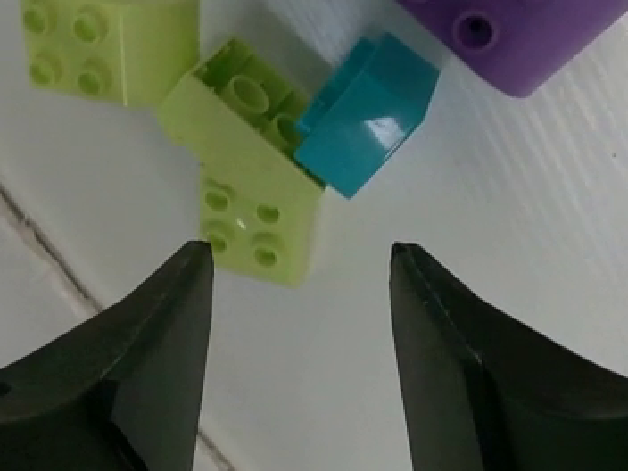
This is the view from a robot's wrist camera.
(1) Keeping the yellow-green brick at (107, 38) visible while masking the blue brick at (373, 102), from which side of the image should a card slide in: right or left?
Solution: right
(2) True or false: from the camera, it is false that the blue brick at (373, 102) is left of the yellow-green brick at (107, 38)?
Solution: true
